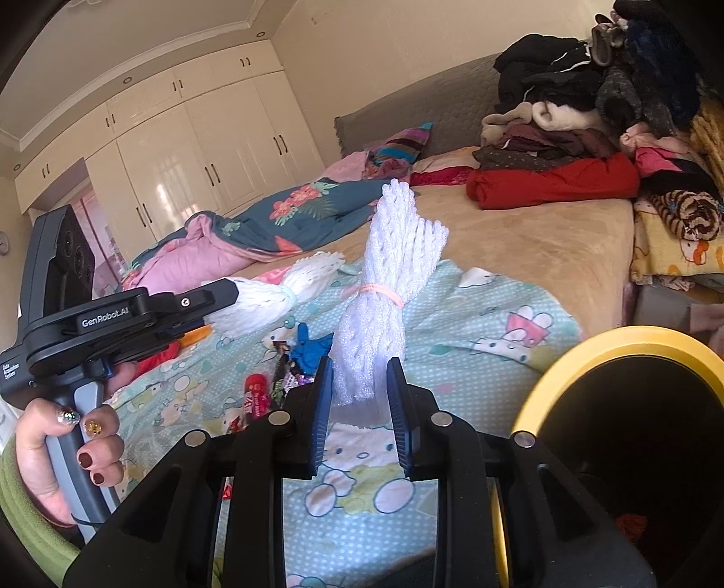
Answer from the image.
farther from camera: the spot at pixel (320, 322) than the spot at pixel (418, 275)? yes
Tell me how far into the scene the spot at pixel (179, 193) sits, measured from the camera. about 83.3 inches
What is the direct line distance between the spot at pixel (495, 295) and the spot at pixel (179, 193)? about 110.2 inches
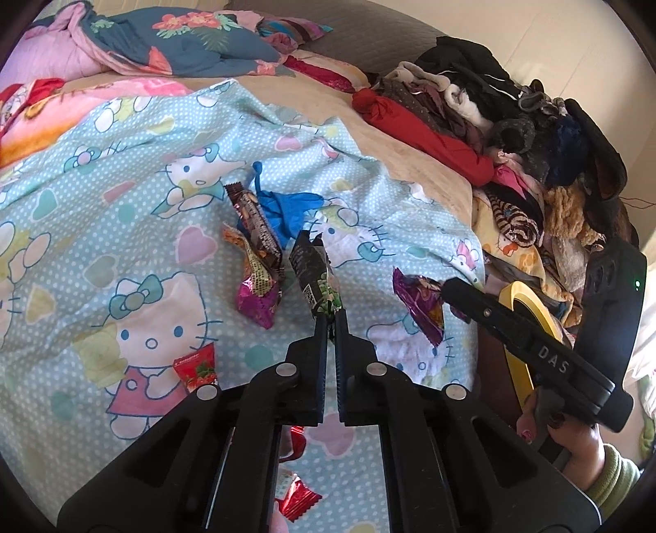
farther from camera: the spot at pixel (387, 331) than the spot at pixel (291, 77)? no
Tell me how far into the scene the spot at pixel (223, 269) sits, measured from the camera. about 6.7 inches
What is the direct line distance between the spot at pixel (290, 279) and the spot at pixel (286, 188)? about 4.5 inches
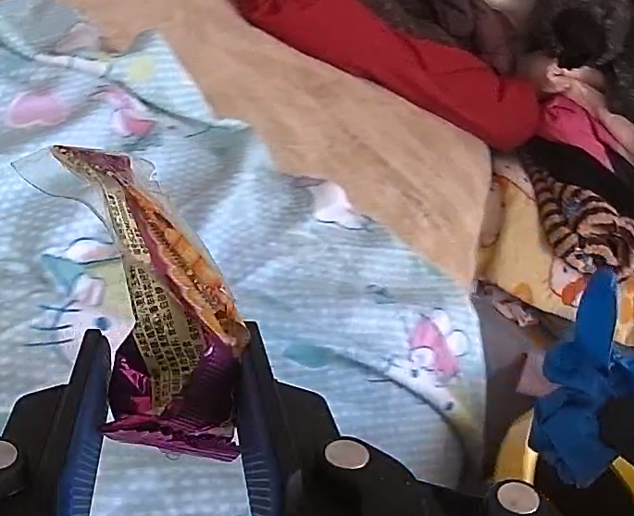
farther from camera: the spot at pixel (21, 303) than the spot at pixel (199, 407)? yes
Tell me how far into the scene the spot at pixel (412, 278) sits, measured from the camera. about 15.5 inches
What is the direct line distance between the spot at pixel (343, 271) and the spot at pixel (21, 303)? about 8.0 inches
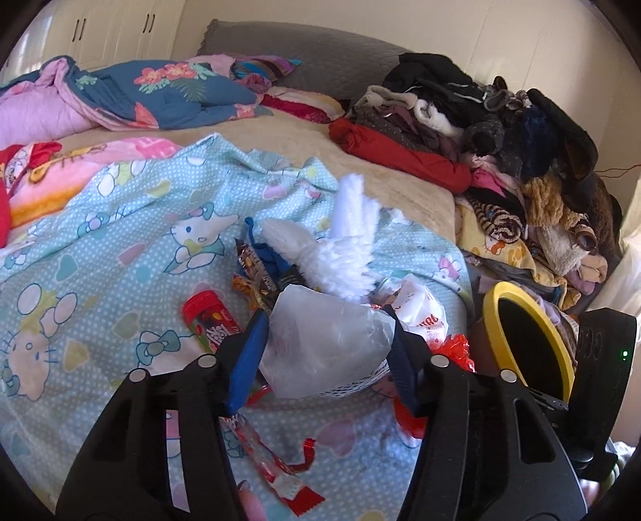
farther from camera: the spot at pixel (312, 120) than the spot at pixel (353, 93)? no
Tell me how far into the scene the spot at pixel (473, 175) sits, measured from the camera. about 30.6 inches
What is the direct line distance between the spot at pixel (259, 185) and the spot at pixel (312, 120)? about 33.2 inches
